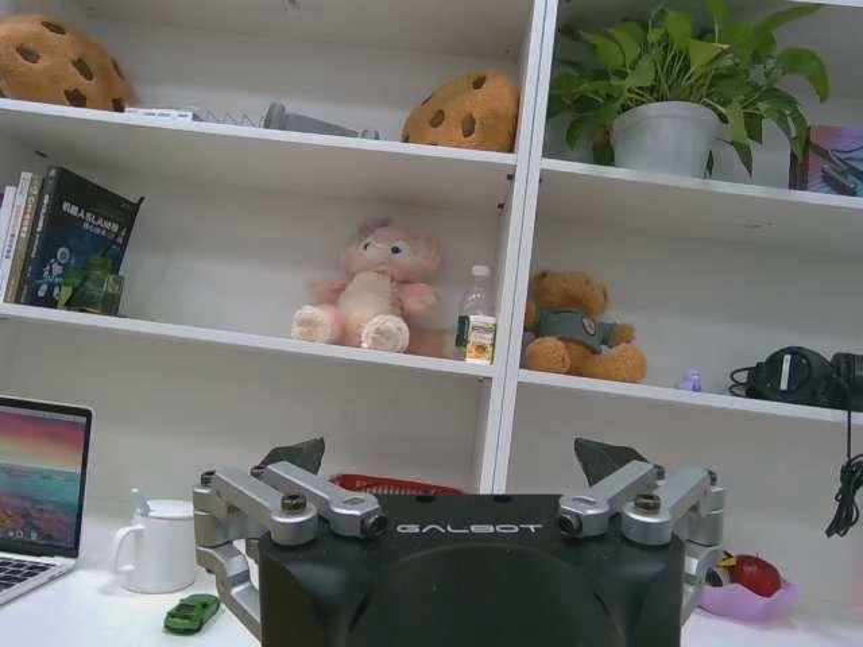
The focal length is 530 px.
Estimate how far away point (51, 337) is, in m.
1.079
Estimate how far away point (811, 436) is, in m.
1.021
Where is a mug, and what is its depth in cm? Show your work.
Position in the image: (161, 545)
Endpoints: (155, 499), (155, 593)
Apparent size = 593 - 499 = 94 px
True size ~ 11.6 cm
Distance from the camera = focal length * true size / apparent size = 530 * 11.6 / 94 = 65.4 cm
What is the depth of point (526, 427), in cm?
104.0
